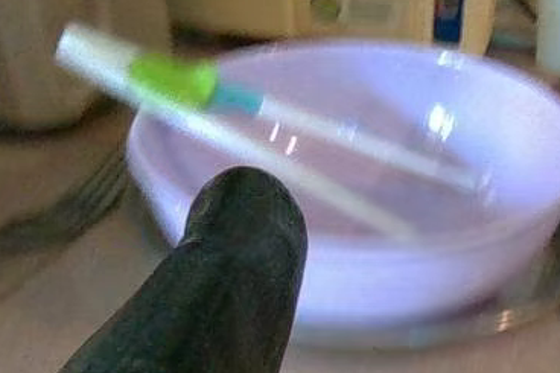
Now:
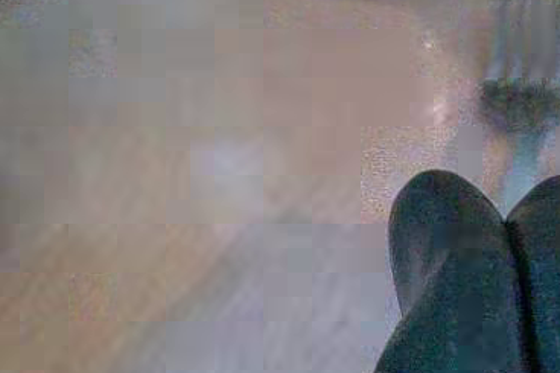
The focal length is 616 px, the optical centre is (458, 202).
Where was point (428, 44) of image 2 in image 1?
out of view
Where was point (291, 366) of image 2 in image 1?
out of view
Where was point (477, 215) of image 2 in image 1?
on the gripper
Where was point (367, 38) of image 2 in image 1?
out of view
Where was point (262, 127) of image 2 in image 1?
out of view
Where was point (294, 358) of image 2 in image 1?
out of view
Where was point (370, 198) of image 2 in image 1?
out of view
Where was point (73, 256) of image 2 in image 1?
out of view
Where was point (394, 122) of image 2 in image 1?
out of view
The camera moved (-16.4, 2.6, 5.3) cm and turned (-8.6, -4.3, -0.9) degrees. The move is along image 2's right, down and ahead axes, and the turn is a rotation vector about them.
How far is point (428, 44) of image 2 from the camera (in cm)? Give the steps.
In image 1: out of view, so can't triangulate
Depth by eye ≈ 19.3 cm
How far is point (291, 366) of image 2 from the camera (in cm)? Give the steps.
In image 1: out of view, so can't triangulate
Depth by eye ≈ 10.7 cm
